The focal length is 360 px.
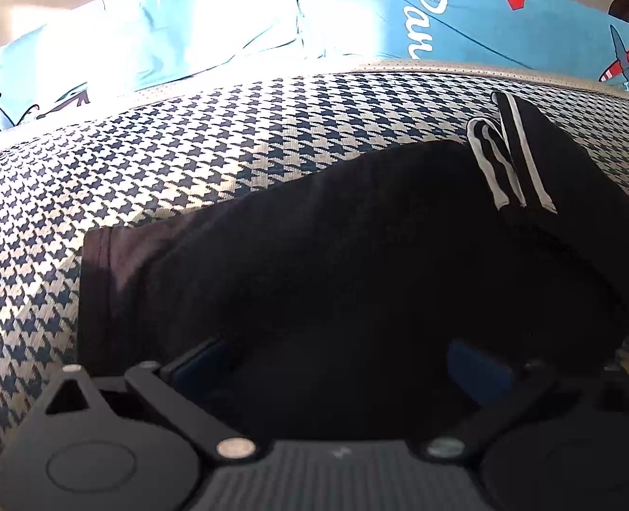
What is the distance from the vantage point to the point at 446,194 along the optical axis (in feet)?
0.717

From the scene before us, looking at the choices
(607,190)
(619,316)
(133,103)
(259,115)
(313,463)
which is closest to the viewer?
(313,463)

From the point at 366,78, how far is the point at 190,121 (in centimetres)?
21.3

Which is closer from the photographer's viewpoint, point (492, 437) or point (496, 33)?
point (492, 437)

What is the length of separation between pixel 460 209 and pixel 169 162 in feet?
0.791

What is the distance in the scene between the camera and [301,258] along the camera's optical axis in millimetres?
192

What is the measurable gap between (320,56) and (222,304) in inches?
15.19

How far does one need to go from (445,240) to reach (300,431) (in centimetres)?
13.1

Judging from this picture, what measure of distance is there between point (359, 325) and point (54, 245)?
24.3cm

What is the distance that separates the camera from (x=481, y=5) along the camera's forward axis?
39.5 cm

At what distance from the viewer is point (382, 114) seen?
32.4cm

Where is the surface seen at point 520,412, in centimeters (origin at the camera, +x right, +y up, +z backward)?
(4.7, -3.6, -6.6)

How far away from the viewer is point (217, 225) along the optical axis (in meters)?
0.209

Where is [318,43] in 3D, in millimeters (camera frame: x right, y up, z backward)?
(1, 283, -414)

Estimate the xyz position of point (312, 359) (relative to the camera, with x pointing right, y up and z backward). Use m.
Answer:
(-0.001, -0.046, -0.152)

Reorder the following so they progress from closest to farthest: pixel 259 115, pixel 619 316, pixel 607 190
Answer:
pixel 619 316, pixel 607 190, pixel 259 115

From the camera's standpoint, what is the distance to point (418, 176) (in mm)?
228

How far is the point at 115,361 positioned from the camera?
145mm

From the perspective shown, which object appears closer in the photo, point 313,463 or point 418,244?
point 313,463

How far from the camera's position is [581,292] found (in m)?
0.159

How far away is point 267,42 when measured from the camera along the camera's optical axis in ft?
1.334

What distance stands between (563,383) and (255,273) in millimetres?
151

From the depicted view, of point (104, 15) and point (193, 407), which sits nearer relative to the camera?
point (193, 407)
